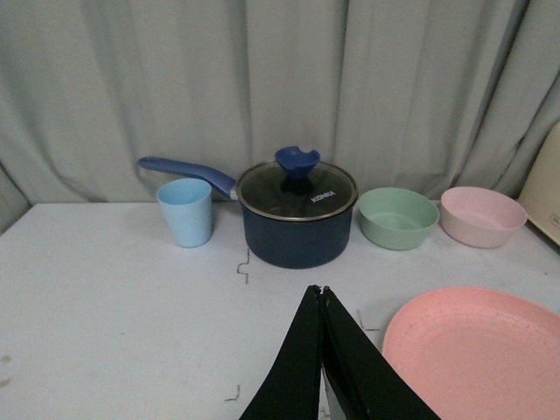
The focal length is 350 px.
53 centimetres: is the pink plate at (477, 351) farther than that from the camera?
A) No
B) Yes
A)
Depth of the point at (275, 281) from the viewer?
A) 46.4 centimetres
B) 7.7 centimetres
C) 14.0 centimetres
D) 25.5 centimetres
A)
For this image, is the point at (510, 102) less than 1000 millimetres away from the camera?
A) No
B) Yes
B)
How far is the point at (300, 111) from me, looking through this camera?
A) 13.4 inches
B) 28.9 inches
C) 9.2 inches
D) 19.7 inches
D)
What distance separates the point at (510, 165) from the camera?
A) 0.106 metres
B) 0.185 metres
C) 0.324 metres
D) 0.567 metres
D)
